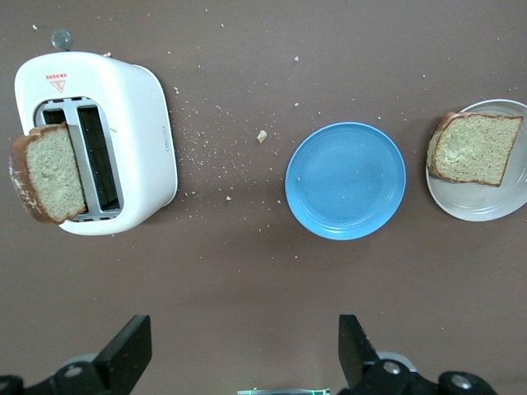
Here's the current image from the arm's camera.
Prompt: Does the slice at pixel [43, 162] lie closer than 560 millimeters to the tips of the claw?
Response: yep

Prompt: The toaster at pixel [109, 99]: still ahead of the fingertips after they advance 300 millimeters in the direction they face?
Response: nope

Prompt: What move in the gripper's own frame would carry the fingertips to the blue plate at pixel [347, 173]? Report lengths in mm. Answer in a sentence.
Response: The gripper-frame move from the fingertips to the blue plate is 145 millimeters to the right, 76 millimeters up and 380 millimeters forward.

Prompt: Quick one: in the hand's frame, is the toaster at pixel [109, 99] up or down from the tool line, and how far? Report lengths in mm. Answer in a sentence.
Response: The gripper's vertical error to the toaster at pixel [109, 99], expressed in its own frame, is 161 millimeters up.

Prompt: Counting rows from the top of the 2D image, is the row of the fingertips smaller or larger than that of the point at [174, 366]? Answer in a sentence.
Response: The row number is smaller for the fingertips.

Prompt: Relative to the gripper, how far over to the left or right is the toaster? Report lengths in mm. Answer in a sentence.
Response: The side offset from the fingertips to the toaster works out to 171 millimeters to the left.

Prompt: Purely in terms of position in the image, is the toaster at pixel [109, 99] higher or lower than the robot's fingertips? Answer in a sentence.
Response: In the image, the toaster at pixel [109, 99] appears higher than the robot's fingertips.

